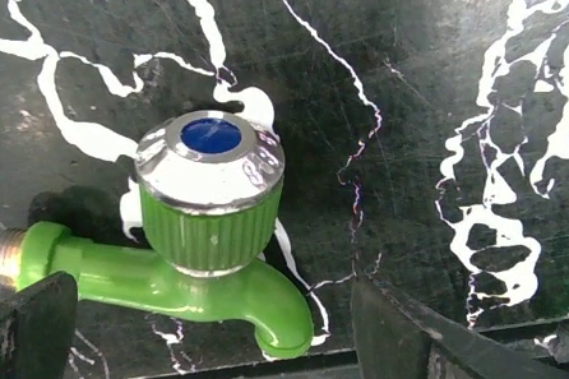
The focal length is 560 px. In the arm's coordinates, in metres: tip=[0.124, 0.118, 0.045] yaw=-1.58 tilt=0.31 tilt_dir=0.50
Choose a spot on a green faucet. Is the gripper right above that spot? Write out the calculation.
Green faucet: pixel (208, 255)
Where the gripper would land: (213, 279)
Offset right in the picture ≈ 0.000 m
Offset up in the picture ≈ 0.011 m
Picture right, in the arm's axes = (cos(yaw), sin(yaw)) = (cos(-1.58), sin(-1.58)) = (-0.009, -1.000)
Picture up, in the arm's axes = (-sin(yaw), cos(yaw)) = (1.000, -0.009)
Move = offset right × picture right + offset up × picture up = 0.000 × (-0.009, -1.000) + 0.011 × (1.000, -0.009) = (0.011, 0.000) m
Target = tip + move = (0.124, 0.118) + (0.011, 0.000) = (0.135, 0.118) m
Length of the move = √(0.011² + 0.000²) = 0.011 m
Lined up (within 0.02 m)? 0.011 < 0.02, so yes
